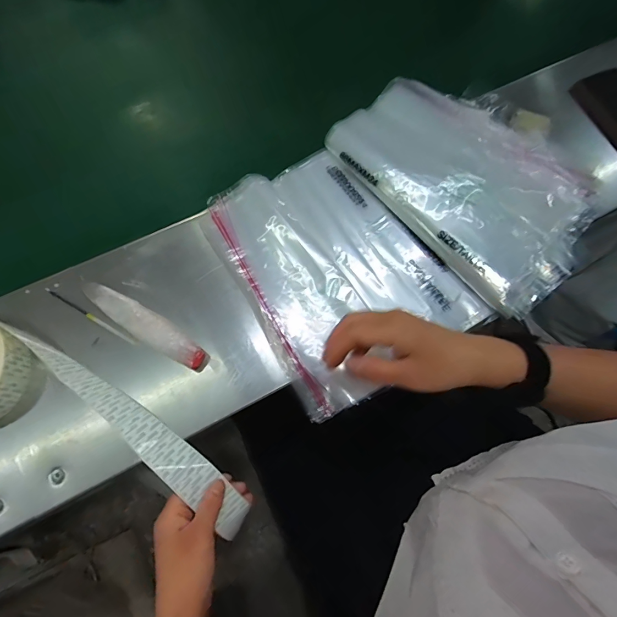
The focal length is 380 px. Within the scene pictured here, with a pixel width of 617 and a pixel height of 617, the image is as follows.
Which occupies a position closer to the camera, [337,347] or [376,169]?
[337,347]

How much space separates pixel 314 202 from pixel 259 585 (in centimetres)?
94.1

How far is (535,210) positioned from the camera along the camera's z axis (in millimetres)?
446

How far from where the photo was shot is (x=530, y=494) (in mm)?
235

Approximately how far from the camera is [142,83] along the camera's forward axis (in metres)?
0.707

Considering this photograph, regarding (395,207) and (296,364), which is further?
(395,207)

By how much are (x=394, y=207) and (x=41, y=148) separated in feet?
2.243

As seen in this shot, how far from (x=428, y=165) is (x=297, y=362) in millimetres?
282

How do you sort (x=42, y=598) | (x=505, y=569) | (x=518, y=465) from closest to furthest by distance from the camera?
(x=505, y=569), (x=518, y=465), (x=42, y=598)

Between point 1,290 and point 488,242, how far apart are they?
875mm

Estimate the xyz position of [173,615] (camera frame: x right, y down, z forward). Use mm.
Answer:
(-109, 248, 309)

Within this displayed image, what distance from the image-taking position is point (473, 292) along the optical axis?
437mm

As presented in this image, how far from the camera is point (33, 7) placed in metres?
0.619

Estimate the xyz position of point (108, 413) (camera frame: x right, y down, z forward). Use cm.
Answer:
(-19.4, 10.2, 37.0)

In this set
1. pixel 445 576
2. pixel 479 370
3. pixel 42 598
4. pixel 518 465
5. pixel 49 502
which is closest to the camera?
pixel 445 576

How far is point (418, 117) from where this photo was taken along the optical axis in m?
0.478

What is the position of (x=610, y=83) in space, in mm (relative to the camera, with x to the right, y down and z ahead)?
(475, -353, 601)

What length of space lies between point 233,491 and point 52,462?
0.607 ft

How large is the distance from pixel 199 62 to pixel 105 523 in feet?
3.481

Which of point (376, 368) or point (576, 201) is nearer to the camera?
point (376, 368)

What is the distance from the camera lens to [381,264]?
1.488 feet

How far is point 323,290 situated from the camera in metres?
0.437

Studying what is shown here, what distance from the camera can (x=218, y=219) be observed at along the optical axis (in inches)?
18.25
